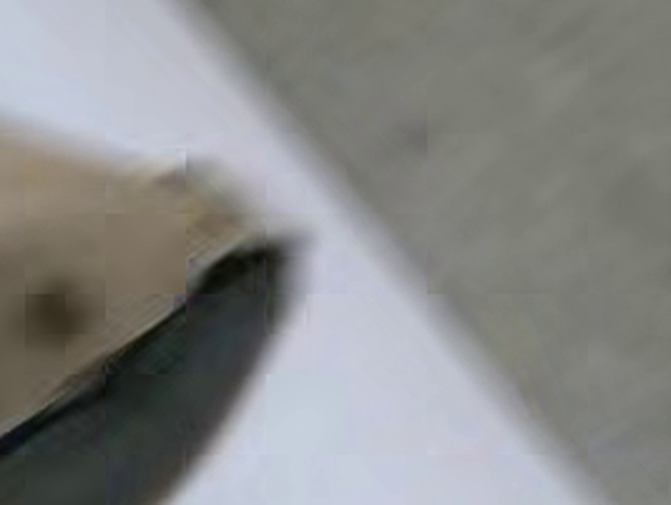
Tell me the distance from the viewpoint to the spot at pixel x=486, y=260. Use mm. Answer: 707
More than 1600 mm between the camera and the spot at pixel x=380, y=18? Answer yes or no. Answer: no
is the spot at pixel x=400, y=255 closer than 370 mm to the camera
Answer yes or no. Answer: no
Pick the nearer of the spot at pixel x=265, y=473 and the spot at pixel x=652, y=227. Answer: spot at pixel x=265, y=473
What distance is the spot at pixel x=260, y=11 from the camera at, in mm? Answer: 720
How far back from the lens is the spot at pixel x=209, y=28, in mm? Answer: 738
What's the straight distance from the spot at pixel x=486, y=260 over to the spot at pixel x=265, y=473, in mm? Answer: 297
